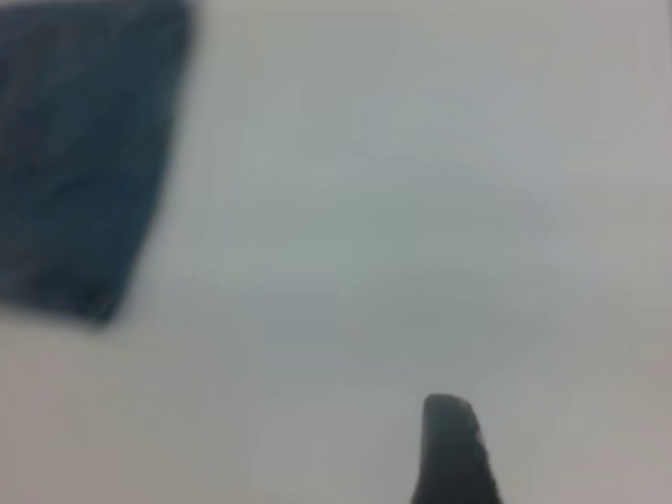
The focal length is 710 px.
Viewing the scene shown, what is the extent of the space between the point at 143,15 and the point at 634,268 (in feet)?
1.277

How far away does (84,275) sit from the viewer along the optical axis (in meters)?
0.450

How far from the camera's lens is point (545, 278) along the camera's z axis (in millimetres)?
428

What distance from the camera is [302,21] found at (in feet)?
1.716

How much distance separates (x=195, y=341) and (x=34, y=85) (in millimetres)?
236

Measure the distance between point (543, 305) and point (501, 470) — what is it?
10.0 centimetres

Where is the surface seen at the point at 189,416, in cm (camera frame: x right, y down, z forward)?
(-8.4, 9.5, 40.9)

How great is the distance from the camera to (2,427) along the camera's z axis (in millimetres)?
413

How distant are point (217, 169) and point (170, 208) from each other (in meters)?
0.041

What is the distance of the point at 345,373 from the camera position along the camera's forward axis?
0.414 m

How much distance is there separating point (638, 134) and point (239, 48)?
28.0 cm

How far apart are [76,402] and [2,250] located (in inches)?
4.61

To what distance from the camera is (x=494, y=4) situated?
517 millimetres

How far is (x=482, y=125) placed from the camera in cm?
47.6

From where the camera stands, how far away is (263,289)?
43.8 cm

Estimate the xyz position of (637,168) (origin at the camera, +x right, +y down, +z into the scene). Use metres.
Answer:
(0.191, -0.053, 0.453)

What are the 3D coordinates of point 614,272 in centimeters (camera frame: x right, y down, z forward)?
(16.6, 1.3, 42.6)

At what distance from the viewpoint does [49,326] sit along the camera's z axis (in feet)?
1.436
